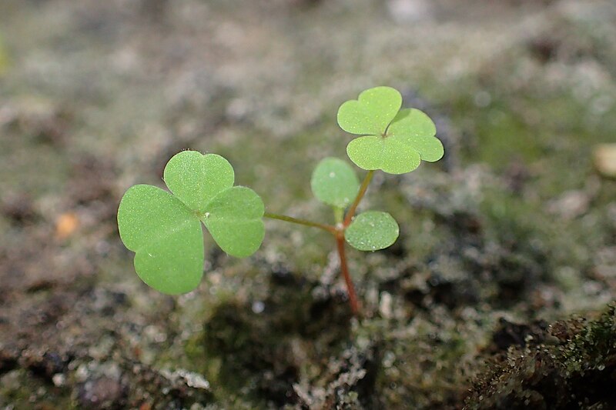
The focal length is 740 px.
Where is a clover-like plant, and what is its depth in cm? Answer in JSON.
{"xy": [245, 209], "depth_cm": 4.5}
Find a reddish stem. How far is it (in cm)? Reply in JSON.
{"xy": [346, 274], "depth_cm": 5.2}
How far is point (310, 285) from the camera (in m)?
0.057
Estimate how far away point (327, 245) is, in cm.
6.0
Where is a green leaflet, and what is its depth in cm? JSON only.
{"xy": [372, 231], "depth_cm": 4.8}
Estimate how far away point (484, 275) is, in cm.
5.7
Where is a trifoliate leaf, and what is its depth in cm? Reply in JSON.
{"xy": [181, 223], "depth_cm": 4.4}
